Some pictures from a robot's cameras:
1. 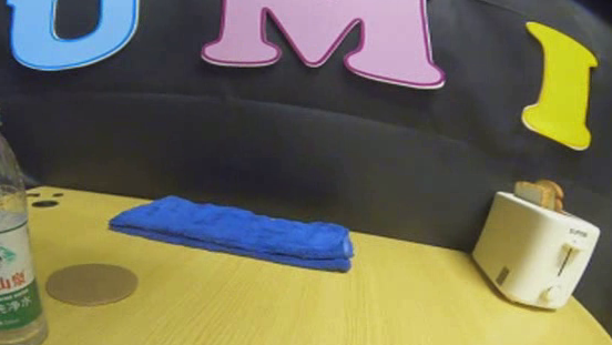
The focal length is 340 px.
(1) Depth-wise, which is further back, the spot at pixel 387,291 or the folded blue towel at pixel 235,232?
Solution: The folded blue towel at pixel 235,232
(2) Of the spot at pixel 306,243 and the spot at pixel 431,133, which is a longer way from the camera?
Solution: The spot at pixel 431,133
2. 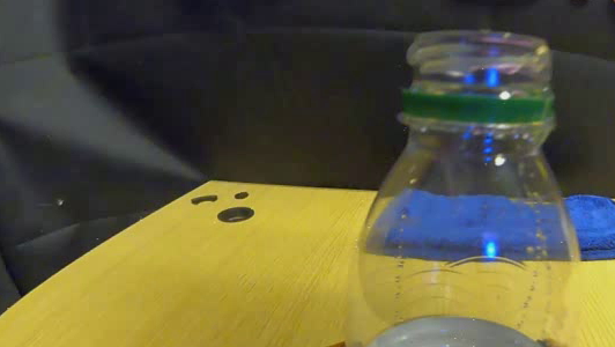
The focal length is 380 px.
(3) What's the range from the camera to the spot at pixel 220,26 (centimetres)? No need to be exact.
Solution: About 45 cm
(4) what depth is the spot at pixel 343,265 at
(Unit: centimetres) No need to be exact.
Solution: About 35 cm
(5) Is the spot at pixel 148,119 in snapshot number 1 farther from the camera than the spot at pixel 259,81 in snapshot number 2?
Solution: Yep
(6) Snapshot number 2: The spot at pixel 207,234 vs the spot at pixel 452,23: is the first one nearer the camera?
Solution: Nope
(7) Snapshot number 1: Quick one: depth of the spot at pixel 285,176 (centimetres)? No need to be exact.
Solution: About 60 cm
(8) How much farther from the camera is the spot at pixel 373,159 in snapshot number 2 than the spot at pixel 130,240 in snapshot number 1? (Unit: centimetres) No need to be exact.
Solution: 8 cm
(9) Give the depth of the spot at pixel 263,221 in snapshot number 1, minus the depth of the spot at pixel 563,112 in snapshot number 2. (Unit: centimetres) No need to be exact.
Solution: 16 cm
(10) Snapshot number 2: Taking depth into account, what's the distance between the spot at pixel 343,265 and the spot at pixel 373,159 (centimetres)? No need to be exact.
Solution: About 20 cm
